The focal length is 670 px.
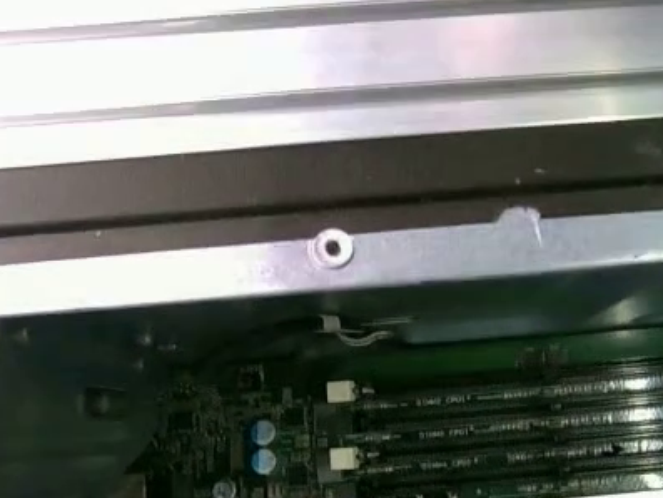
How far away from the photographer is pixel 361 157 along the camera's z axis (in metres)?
0.08

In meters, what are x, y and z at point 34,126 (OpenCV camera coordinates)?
(-0.120, -0.050, 0.278)

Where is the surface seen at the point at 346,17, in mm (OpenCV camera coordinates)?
(7, -97, 281)

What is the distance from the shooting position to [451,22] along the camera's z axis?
278 millimetres

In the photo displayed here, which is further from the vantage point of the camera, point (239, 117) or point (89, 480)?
point (239, 117)

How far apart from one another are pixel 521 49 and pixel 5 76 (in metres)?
0.21

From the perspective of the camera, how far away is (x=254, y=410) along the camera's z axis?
8.79 inches

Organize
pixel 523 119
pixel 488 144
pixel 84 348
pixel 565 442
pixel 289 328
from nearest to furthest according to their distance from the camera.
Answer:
pixel 488 144
pixel 84 348
pixel 289 328
pixel 565 442
pixel 523 119

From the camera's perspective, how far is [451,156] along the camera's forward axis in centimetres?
8.2

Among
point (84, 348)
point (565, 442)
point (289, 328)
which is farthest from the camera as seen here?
point (565, 442)

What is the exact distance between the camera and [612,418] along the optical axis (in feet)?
0.70

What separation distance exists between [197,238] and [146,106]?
0.693ft

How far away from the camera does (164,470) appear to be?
22.0 cm

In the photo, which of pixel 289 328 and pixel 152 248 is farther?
pixel 289 328

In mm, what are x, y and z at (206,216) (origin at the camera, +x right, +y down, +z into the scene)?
(-15, -4, 83)

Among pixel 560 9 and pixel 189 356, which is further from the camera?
pixel 560 9

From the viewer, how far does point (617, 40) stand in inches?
10.67

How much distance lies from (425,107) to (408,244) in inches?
7.81

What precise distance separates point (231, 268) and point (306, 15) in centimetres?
22.5

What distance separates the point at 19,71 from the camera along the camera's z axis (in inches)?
11.20

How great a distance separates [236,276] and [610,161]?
0.05 metres

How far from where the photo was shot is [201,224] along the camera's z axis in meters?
0.08

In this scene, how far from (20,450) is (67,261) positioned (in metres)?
0.05
